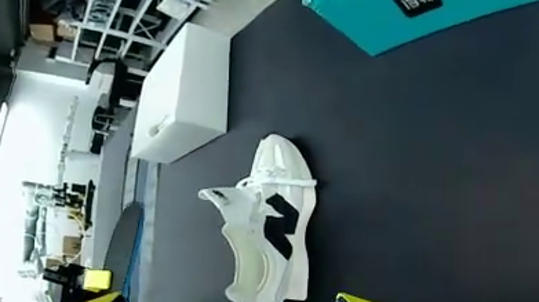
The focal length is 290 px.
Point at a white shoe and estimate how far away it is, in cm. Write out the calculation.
Pixel: (268, 208)
Edge pixels: (251, 169), (287, 298)
Size in the image = sqrt((287 - 251)^2 + (298 - 169)^2) = 134 px
True size ≈ 21.0 cm
Distance from the camera = focal length * true size / size in the image = 290 * 21.0 / 134 = 45.4 cm
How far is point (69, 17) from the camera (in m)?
2.953
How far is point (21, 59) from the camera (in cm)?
370.1
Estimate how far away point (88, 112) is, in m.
4.029
